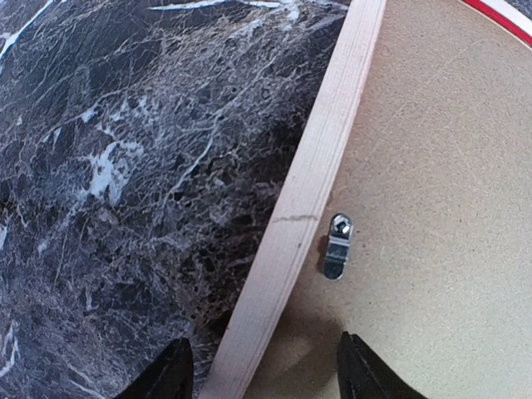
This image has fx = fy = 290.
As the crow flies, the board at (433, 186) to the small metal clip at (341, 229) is 41 mm.
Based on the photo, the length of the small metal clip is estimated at 23 mm.
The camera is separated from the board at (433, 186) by 96 mm.
